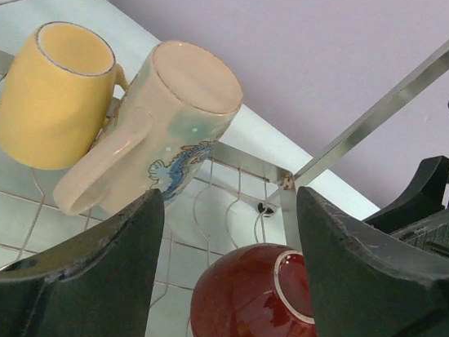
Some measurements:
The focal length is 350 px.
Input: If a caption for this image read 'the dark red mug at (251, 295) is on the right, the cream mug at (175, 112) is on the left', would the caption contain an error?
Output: no
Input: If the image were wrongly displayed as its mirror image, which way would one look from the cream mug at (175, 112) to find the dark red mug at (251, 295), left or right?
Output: left
